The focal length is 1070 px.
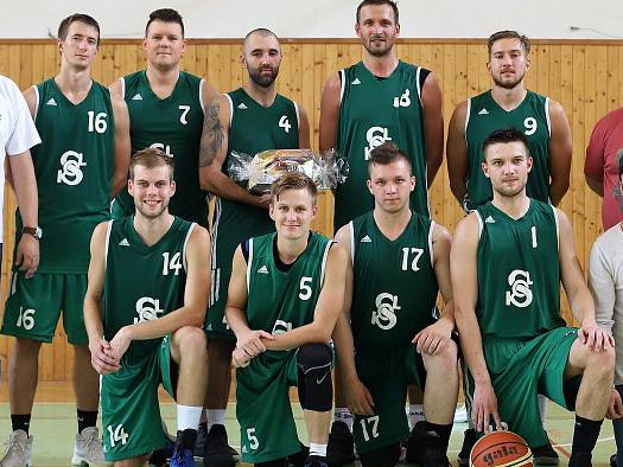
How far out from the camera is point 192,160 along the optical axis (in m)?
5.23

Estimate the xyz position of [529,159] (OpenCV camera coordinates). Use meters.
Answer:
(0.91, -0.31, 4.49)

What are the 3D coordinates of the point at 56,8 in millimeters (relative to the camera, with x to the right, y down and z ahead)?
(-2141, -1887, 8931)

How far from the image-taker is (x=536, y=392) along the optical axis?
4.28 metres

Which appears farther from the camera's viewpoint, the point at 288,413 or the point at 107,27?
the point at 107,27

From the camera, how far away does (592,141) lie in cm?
524

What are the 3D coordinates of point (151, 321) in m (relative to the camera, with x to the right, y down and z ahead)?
(-0.66, 0.36, 4.42)

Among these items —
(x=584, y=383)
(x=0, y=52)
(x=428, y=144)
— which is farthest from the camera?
(x=0, y=52)

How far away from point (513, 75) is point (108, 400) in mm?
2364

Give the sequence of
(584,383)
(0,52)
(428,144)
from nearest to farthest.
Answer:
(584,383) → (428,144) → (0,52)

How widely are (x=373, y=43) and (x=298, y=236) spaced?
129 centimetres

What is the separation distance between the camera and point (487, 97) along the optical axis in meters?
5.24

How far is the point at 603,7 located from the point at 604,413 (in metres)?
5.64

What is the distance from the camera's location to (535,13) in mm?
8953

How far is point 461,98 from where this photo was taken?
29.3 ft

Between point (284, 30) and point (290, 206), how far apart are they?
15.9ft

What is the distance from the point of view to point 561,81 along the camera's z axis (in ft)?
29.3

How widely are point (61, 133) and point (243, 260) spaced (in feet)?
3.64

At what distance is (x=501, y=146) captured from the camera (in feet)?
14.3

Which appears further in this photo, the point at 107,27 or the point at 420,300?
the point at 107,27

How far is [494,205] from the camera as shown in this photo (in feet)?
15.0

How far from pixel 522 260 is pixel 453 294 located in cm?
32

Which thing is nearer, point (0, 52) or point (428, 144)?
point (428, 144)
